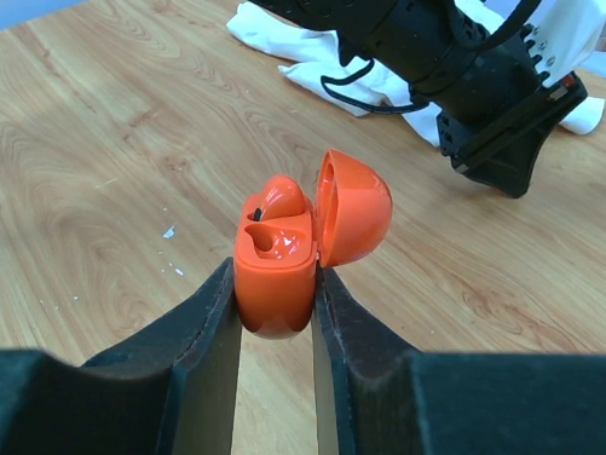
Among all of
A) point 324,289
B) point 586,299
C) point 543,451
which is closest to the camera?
point 543,451

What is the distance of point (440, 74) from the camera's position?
11.71 inches

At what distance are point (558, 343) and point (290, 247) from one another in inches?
10.93

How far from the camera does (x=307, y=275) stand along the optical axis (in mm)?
110

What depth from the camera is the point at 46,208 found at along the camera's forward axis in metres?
0.413

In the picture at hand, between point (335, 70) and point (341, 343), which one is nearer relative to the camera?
point (341, 343)

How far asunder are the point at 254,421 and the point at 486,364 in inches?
11.20

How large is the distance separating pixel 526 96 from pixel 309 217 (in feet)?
0.801

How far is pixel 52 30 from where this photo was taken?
626 millimetres

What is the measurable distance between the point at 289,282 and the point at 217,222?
299mm

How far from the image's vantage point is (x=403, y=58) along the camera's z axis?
0.291 meters

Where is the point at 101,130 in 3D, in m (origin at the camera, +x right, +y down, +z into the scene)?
(-0.210, -0.101, 0.482)

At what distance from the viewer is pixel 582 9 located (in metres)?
0.275

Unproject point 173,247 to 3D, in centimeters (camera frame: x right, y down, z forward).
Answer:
(-10.5, 1.6, 38.2)

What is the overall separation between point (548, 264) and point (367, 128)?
20.9 cm

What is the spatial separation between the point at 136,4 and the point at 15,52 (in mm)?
180

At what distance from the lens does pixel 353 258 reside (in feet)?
0.366

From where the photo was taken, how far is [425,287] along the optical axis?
13.84 inches

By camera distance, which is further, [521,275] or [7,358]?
[521,275]

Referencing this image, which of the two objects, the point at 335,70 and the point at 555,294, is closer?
the point at 555,294

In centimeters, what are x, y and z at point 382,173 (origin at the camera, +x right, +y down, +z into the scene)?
(7.3, -4.9, 43.0)

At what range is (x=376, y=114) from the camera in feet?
1.591

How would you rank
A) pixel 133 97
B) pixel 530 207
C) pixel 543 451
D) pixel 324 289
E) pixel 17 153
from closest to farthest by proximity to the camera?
pixel 543 451 → pixel 324 289 → pixel 530 207 → pixel 17 153 → pixel 133 97
